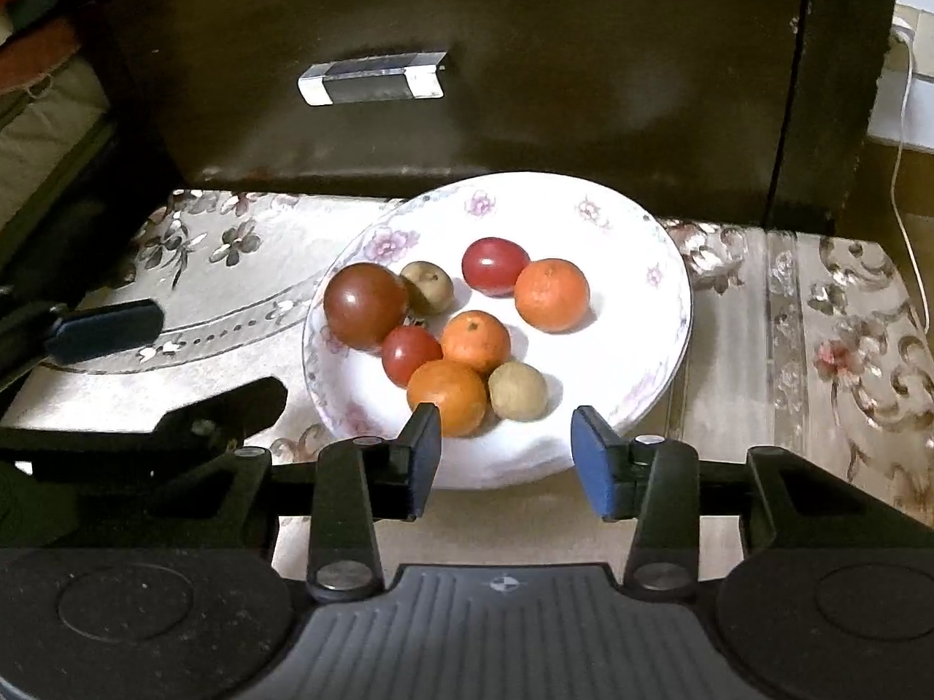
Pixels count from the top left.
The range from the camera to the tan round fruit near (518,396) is 216 mm.
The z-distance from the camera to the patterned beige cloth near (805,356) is 228 mm.
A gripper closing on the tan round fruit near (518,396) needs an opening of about 24 mm.
